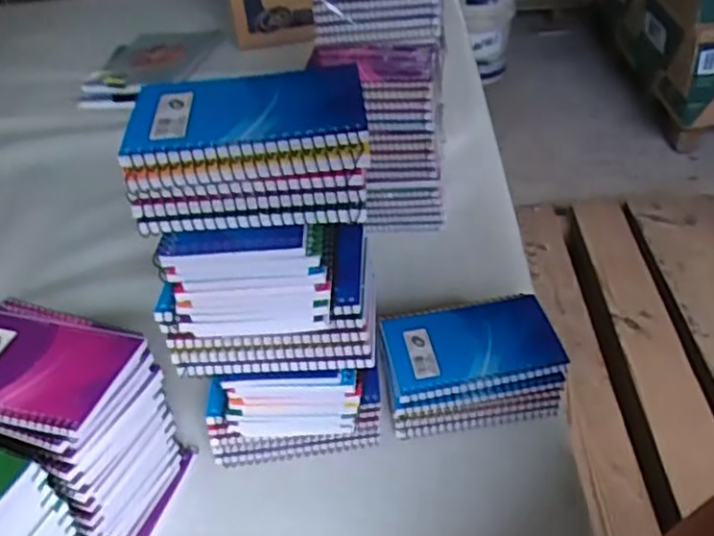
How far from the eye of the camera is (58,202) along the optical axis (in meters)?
0.882

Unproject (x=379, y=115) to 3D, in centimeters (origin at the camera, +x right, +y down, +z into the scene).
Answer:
(2.2, -14.9, 68.0)

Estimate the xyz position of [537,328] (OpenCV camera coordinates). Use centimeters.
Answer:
(14.2, 4.8, 54.4)

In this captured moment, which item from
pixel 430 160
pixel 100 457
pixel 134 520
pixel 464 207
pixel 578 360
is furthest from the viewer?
pixel 578 360

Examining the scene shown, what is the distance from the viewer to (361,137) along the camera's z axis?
14.07 inches

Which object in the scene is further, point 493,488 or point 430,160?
point 430,160

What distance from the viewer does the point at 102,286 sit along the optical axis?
729 mm

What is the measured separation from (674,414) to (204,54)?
108.6cm

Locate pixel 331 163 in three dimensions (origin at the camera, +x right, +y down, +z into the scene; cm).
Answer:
(-1.3, -5.4, 36.3)

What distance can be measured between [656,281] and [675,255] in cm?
10.9

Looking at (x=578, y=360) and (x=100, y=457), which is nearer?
(x=100, y=457)

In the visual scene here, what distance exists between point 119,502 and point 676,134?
6.722ft

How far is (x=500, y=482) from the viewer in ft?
1.692

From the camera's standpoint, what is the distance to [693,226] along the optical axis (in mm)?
1735

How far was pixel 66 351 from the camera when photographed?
46.8 centimetres

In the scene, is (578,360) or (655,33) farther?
(655,33)

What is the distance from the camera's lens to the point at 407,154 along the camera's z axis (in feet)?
2.312

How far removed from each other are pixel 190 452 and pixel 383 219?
0.315 m

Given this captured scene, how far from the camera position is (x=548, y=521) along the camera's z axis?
1.604ft

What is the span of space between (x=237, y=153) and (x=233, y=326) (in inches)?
4.26

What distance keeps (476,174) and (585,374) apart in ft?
2.281

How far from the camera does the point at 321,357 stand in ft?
1.480

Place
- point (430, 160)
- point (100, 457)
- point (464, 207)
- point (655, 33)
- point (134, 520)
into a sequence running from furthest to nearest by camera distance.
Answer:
point (655, 33) > point (464, 207) > point (430, 160) > point (134, 520) > point (100, 457)
